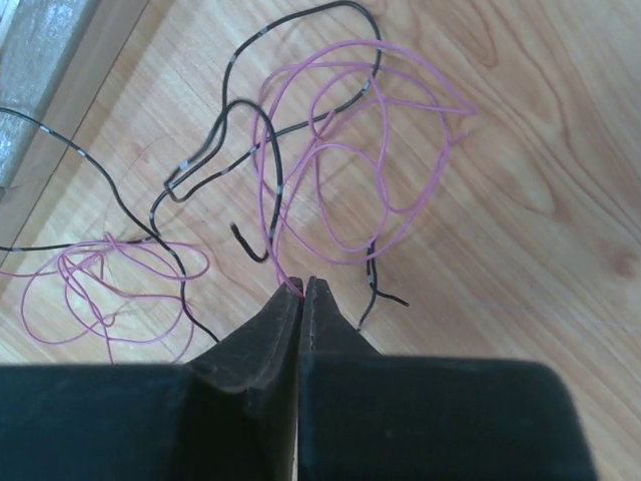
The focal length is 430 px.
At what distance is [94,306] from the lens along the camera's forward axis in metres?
0.213

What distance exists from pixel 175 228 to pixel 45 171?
59 millimetres

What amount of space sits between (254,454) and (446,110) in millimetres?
110

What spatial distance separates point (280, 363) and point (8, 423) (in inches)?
2.16

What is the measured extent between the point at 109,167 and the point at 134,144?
1.7 centimetres

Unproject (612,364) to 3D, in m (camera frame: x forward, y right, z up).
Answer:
(0.159, 0.108, -0.046)

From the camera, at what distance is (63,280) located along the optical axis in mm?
212

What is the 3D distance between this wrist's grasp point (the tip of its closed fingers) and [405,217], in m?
0.046

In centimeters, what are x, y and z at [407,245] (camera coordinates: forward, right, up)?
(16.0, 3.2, -0.2)

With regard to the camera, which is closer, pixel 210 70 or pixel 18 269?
pixel 210 70

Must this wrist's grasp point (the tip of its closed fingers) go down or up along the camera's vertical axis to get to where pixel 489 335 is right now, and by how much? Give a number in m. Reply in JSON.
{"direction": "down", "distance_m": 0.020}

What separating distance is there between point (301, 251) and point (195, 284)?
0.054 metres

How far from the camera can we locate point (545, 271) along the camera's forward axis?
0.151 metres

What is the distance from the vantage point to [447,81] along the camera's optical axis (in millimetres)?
135

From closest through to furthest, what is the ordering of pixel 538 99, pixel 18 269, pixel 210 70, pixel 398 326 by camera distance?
1. pixel 538 99
2. pixel 210 70
3. pixel 398 326
4. pixel 18 269

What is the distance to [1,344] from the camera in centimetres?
24.5

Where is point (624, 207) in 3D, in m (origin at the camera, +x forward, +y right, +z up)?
(0.137, 0.097, 0.010)

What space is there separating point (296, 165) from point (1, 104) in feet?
0.348

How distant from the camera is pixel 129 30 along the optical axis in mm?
151

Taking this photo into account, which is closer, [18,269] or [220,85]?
[220,85]

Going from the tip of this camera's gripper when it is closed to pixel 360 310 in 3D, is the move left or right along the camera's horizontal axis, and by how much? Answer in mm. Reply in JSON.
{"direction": "right", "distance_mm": 23}

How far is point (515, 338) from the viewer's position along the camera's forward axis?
165 millimetres

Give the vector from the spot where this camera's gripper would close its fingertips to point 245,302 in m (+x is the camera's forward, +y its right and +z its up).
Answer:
(0.040, -0.026, -0.010)

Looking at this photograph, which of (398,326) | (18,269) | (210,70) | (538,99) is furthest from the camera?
(18,269)

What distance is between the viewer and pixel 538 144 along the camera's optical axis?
13.6 centimetres

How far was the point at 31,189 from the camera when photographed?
18.1cm

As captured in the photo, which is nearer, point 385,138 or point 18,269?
point 385,138
